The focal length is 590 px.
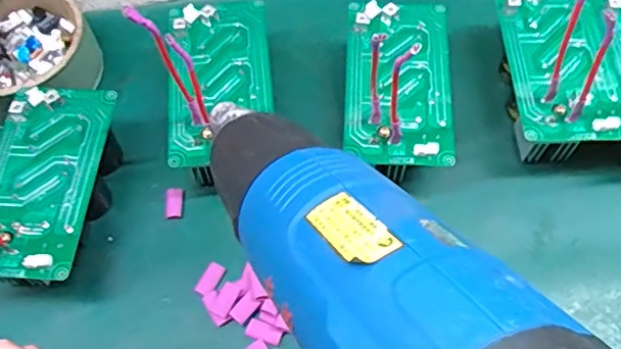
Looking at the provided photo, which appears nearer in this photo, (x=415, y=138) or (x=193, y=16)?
(x=415, y=138)

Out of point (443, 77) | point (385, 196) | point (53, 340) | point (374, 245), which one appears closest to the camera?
point (374, 245)

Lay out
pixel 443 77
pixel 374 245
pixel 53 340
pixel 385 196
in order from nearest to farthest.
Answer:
pixel 374 245, pixel 385 196, pixel 53 340, pixel 443 77

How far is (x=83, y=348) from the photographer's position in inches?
16.34

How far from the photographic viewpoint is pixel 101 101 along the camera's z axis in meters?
0.457

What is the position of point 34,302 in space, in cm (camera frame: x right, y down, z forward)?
(-20.5, 9.5, 43.0)

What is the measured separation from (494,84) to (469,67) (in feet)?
0.088

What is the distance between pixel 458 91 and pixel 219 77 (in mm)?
206

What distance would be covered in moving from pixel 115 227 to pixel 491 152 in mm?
309

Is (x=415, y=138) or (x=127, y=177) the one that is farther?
(x=127, y=177)

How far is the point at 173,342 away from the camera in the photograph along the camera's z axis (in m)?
0.415

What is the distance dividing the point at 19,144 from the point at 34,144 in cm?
1.0

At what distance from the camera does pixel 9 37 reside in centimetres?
51.5

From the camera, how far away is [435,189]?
466 millimetres

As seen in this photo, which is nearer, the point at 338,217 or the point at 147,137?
the point at 338,217

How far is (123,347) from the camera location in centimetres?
41.4

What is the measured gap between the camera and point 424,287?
0.175 m

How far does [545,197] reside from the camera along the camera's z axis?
465mm

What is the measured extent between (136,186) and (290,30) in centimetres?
20.2

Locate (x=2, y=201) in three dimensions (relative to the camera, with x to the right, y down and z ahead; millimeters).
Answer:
(-218, 19, 411)

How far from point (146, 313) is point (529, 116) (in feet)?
1.044

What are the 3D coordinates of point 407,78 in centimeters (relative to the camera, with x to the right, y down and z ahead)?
(7.5, -7.5, 46.0)

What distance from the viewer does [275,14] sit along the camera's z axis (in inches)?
21.56
